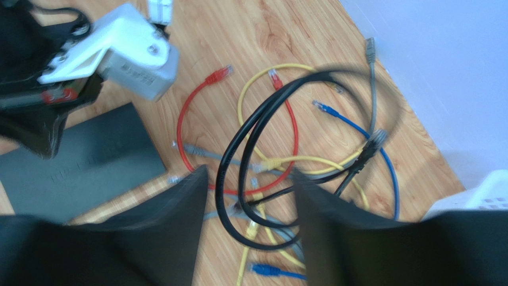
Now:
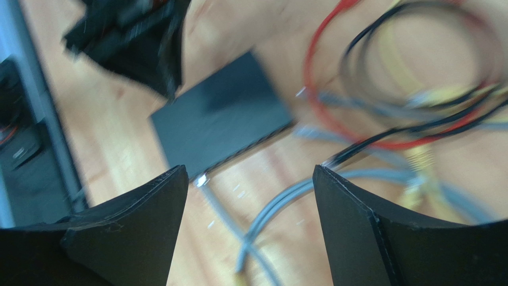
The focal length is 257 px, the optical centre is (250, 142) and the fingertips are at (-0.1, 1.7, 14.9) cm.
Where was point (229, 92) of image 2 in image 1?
[106, 141]
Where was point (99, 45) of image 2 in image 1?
out of view
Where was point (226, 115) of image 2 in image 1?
[100, 163]
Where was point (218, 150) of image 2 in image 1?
[88, 197]
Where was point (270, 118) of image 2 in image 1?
[146, 168]
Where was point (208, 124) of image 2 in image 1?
[78, 172]
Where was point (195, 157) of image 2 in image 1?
[58, 204]
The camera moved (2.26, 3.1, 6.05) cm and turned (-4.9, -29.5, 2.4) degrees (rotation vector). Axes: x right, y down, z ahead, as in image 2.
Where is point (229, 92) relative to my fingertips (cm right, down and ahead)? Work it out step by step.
In image 1: (106, 141)
Lens distortion: small
Without the rotation = (106, 141) rotated by (4.9, 29.5, -2.4) degrees = (251, 123)
Disparity in y = 123 − 92 = 31 px
Pixels from centre = 123 − 142 = -19 px
Depth = (focal length × move down − pixels from centre × move ahead) ÷ disparity = (257 × 3.1 − (-19) × 6.05) ÷ 31 = (796.7 − (-114.95)) ÷ 31 = 911.65 ÷ 31 = 29.4 cm
Right of the camera = (x − centre x) × depth ÷ focal length = (229 − 250) × 29.4 ÷ 257 = -2.4 cm
Down from the camera = (y − centre y) × depth ÷ focal length = (92 − 142) × 29.4 ÷ 257 = -5.7 cm
Offset = (right, down, depth) − fingertips = (-2.4, -5.7, 29.4) − (-0.1, 1.7, 14.9) = (-2.3, -7.4, 14.5) cm
If I closed now, would that point be between the fingertips? no
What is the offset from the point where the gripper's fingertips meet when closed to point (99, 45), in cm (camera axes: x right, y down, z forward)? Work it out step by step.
In image 1: out of view, so can't triangulate
Depth by eye ≈ 18.9 cm
Right of the camera ≈ -11.3 cm
Down from the camera ≈ -7.2 cm
Offset = (right, down, depth) − fingertips = (-11.3, -7.2, 18.9) − (-0.1, 1.7, 14.9) = (-11.2, -8.9, 4.0) cm
If I closed now, would that point be between the fingertips? no
